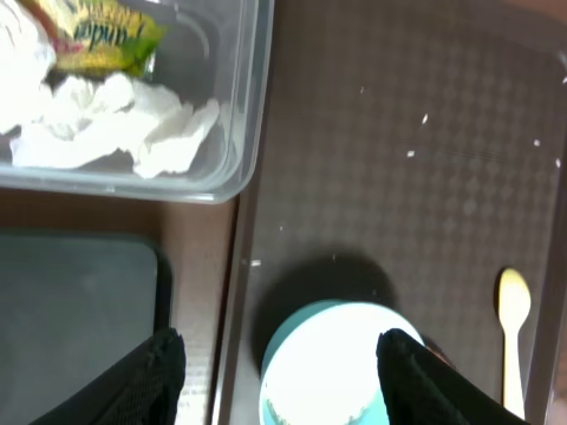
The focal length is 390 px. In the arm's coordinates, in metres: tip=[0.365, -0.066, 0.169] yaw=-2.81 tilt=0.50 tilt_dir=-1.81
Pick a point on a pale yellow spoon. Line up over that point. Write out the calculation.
Pale yellow spoon: pixel (514, 307)
Spot straight below the gripper: (205, 251)
Gap right in the picture ≈ 0.262 m
Gap up in the picture ≈ -0.057 m
Picture right, in the arm's axes = (cos(yaw), sin(yaw)) = (cos(-2.81), sin(-2.81)) = (-0.946, -0.326)
Picture up, in the arm's axes = (-sin(yaw), cos(yaw)) = (0.326, -0.946)
Move = gap right * picture right + gap up * picture up = 0.262 * (-0.946, -0.326) + (-0.057) * (0.326, -0.946) = (-0.266, -0.031) m
Goal = tip + move = (0.365, -0.066) + (-0.266, -0.031) = (0.099, -0.097) m
Distance to move = sqrt((-0.266)^2 + (-0.031)^2) = 0.268 m
Lined up to begin with (within 0.02 m)? 0.268 >= 0.02, so no
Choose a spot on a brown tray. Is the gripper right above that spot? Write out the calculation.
Brown tray: pixel (414, 193)
Spot straight below the gripper: (205, 251)
Gap right in the picture ≈ 0.162 m
Gap up in the picture ≈ 0.041 m
Picture right, in the arm's axes = (cos(yaw), sin(yaw)) = (cos(-2.81), sin(-2.81)) = (-0.946, -0.326)
Picture up, in the arm's axes = (-sin(yaw), cos(yaw)) = (0.326, -0.946)
Move = gap right * picture right + gap up * picture up = 0.162 * (-0.946, -0.326) + 0.041 * (0.326, -0.946) = (-0.140, -0.092) m
Goal = tip + move = (0.365, -0.066) + (-0.140, -0.092) = (0.225, -0.158) m
Distance to move = sqrt((-0.140)^2 + (-0.092)^2) = 0.168 m
Lined up (within 0.02 m)? 0.168 >= 0.02, so no
